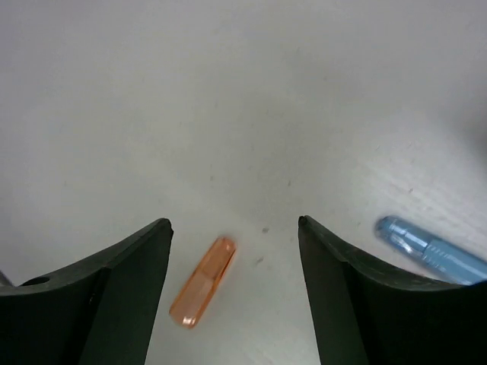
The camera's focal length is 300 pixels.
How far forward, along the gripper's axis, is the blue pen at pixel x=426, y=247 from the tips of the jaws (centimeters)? 3.2 centimeters.
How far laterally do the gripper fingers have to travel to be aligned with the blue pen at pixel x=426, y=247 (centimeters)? 14.9 centimeters to the right.
